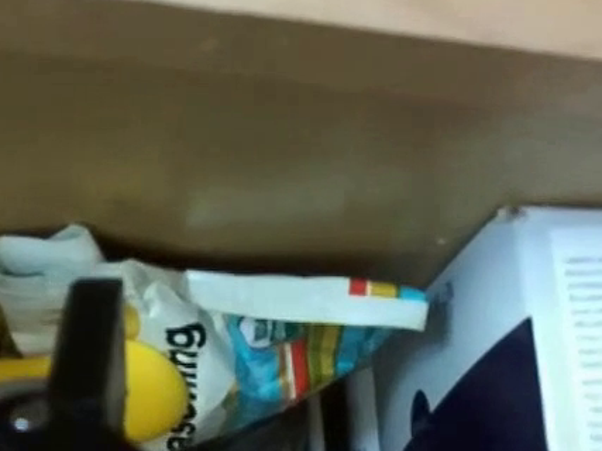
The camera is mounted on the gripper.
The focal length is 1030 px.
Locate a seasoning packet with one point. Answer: (278, 358)
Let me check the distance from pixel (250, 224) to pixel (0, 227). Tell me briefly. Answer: Approximately 2.0 inches.
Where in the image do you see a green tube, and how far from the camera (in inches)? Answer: I don't see any green tube in this image.
